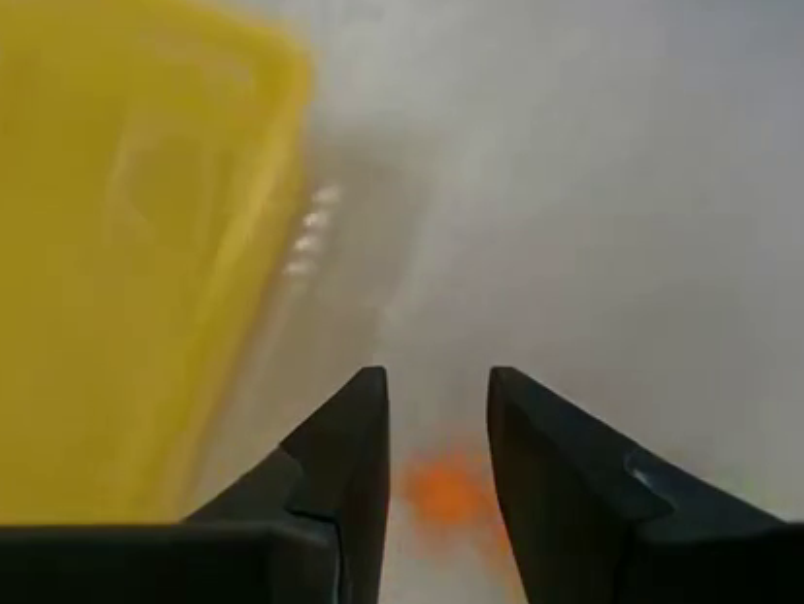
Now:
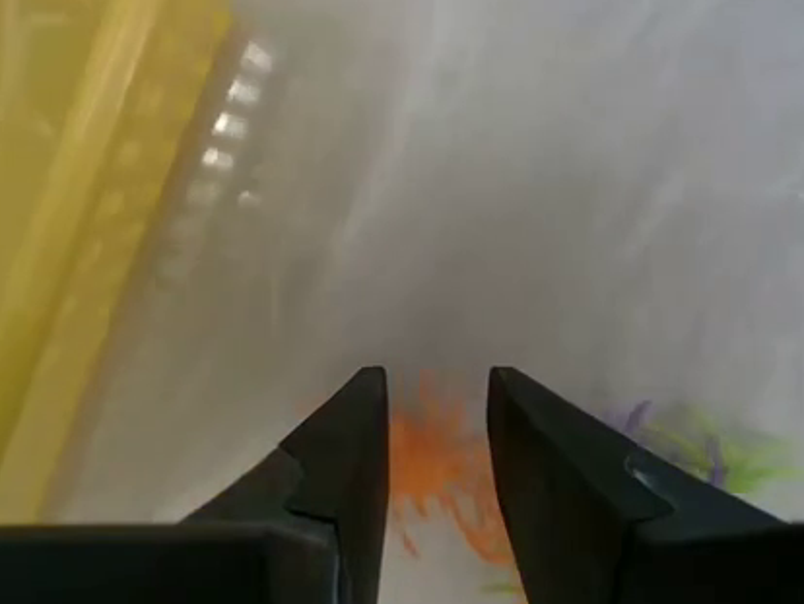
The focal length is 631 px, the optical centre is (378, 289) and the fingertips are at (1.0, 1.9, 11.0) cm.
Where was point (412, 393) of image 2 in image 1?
[447, 438]
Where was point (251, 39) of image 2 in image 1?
[321, 180]
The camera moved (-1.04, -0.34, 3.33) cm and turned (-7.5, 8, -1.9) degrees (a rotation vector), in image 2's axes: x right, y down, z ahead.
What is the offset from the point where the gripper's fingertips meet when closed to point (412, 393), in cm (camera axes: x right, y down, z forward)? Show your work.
Same point in image 1: (447, 438)
Lens distortion: small
With the camera's turn undone = (447, 438) rotated by (7.5, -8, 1.9) degrees = (354, 353)
Disparity in x = 354 - 412 = -58 px
Pixels from centre = 354 - 378 = -24 px
Depth = (focal length × move right - pixels from centre × move ahead) / disparity = (631 × (-1.04) - (-24) × 3.33) / (-58) = (-656.24 - (-79.92)) / (-58) = -576.32 / (-58) = 9.9 cm
Right of the camera = (x - centre x) × depth / focal length = (412 - 378) × 9.9 / 631 = 0.5 cm
Down from the camera = (y - centre y) × depth / focal length = (393 - 289) × 9.9 / 631 = 1.6 cm
Offset = (right, down, depth) - fingertips = (0.5, 1.6, 9.9) - (1.0, 1.9, 11.0) = (-0.5, -0.3, -1.1) cm
Would closing now pinch that exact spot? yes
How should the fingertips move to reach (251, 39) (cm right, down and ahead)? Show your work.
Same point in image 1: (321, 180)
Lens distortion: small
With the camera's turn undone = (321, 180) rotated by (7.5, -8, 1.9) degrees = (232, 85)
Disparity in y = 85 - 39 = 46 px
Pixels from centre = 85 - 289 = -204 px
Depth = (focal length × move down - pixels from centre × move ahead) / disparity = (631 × (-0.34) - (-204) × 3.33) / 46 = (-214.54 - (-679.32)) / 46 = 464.78 / 46 = 10.1 cm
Right of the camera = (x - centre x) × depth / focal length = (251 - 378) × 10.1 / 631 = -2.0 cm
Down from the camera = (y - centre y) × depth / focal length = (39 - 289) × 10.1 / 631 = -4.0 cm
Offset = (right, down, depth) - fingertips = (-2.0, -4.0, 10.1) - (1.0, 1.9, 11.0) = (-3.0, -5.9, -0.9) cm
Would closing now pinch that exact spot? no
